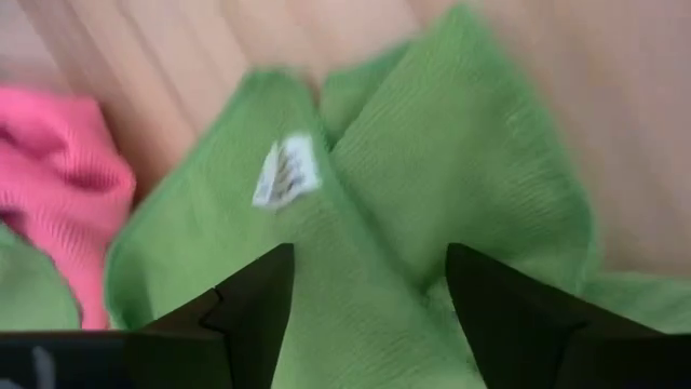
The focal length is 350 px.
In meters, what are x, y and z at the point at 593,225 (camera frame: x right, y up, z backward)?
(0.068, -0.008, -0.094)

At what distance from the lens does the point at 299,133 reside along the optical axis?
0.12 metres

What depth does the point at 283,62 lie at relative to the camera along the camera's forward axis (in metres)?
0.12

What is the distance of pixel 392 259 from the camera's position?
4.45 inches

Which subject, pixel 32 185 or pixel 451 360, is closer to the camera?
pixel 451 360

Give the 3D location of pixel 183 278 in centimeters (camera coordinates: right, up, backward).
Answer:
(-7.4, -3.8, -16.2)

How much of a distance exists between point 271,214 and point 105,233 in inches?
3.33

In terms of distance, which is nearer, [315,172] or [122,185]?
[315,172]

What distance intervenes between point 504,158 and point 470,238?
1.00 inches

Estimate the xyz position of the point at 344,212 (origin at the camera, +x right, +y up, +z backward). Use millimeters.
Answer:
(1, -5, -113)

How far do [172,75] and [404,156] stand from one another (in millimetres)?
101

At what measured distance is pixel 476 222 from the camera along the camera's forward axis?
103mm

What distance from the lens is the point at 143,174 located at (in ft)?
0.52

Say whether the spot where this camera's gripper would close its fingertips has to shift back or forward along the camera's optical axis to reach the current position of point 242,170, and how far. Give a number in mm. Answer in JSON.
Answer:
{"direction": "forward", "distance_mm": 26}

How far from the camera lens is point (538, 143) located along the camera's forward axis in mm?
93

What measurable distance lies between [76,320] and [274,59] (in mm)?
186

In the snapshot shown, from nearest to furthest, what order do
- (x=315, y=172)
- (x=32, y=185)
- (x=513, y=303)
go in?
(x=513, y=303), (x=315, y=172), (x=32, y=185)

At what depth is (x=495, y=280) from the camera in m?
0.08

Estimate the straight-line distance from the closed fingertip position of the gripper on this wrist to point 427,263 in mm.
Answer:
17

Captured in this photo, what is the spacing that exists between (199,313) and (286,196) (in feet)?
0.21

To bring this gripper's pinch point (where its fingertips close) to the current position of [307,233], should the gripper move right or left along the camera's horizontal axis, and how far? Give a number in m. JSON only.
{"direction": "left", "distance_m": 0.023}

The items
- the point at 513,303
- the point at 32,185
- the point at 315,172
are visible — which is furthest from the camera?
the point at 32,185

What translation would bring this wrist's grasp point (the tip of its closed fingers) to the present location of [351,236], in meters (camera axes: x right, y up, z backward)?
(-0.008, 0.006, -0.005)

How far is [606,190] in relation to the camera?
0.10 metres

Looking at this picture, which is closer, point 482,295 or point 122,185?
point 482,295

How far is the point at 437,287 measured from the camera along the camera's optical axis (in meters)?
0.11

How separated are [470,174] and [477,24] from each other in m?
0.04
